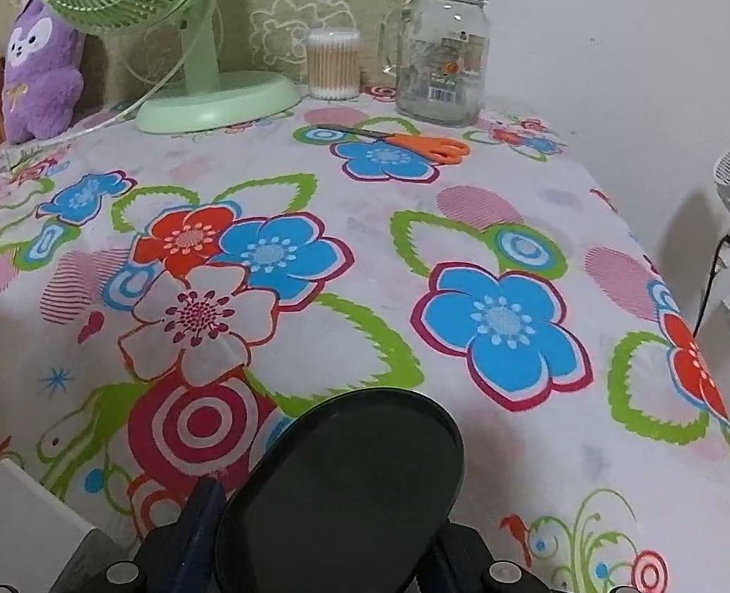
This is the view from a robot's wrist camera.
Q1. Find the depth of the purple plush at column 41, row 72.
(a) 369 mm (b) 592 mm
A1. a

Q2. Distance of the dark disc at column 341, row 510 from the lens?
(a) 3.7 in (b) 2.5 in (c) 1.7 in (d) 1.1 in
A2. a

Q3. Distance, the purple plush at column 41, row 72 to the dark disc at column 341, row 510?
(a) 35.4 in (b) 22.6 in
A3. b

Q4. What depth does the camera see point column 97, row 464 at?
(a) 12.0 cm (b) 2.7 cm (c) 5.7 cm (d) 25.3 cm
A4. a

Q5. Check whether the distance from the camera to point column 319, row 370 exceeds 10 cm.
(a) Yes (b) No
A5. a

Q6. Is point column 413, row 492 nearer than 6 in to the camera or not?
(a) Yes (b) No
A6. a

